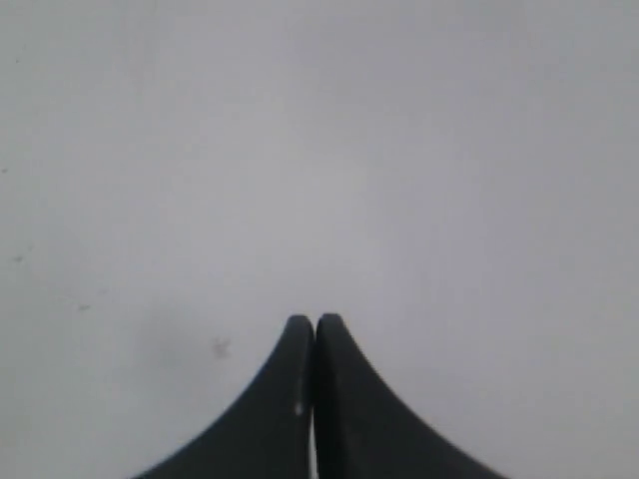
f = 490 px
Query: Report the depth value at the surface at <424, 452>. Give it in millimeters. Number only.
Result: 65
Query: Tell me the distance between the surface at <375, 406> and the surface at <231, 455>. Give it in millimeters. Number only.
Result: 25
Query: Camera distance of the surface at <350, 408>? Give it in millimeters. Number only.
Result: 77
Query: What's the length of the vector from the surface at <216, 432> to the surface at <441, 462>? Give it in millimeters. Number only.
Result: 31
Query: What depth would a depth sensor at the camera report for the surface at <284, 389>? Give it in millimeters. Number only.
Result: 82
Query: What's the range from the camera to the surface at <441, 462>? Give it in millimeters. Number only.
Result: 62
Query: I'd like the distance from the camera to the surface at <231, 455>. Give it in millimeters. Number only.
Result: 63
Query: Can you estimate how far the surface at <284, 389> is from the surface at <424, 452>? Give it in millimeters. Number only.
Result: 26
